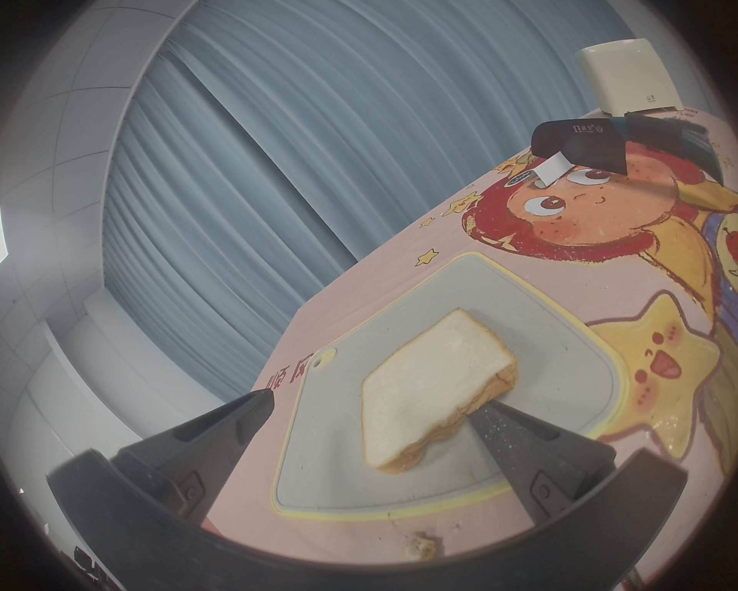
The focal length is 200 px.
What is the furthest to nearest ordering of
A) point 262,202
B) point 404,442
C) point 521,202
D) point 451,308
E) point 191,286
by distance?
point 191,286 > point 262,202 > point 521,202 > point 451,308 > point 404,442

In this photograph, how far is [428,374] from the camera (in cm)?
11.5

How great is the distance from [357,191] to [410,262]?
2.339 ft

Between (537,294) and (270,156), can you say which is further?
(270,156)

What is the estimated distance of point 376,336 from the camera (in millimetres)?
207

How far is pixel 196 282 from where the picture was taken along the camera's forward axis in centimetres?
124.6

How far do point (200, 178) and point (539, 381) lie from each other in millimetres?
1510

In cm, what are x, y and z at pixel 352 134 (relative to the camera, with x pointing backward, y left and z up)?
(-76.0, 7.7, 73.6)

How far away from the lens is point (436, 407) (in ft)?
0.311

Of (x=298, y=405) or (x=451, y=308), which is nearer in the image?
(x=451, y=308)

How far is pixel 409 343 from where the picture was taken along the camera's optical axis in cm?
14.8

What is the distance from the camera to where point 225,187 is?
868 millimetres

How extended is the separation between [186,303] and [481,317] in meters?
2.090

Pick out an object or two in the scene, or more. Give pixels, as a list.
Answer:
- knife [608,139]
- crumb [418,545]
- cream toaster [626,78]

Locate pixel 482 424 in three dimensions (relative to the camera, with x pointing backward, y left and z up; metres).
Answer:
(-0.075, -0.053, -0.060)

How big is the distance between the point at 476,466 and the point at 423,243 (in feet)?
0.998

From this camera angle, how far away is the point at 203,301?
133.3 centimetres

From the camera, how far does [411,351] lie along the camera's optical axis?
139 mm
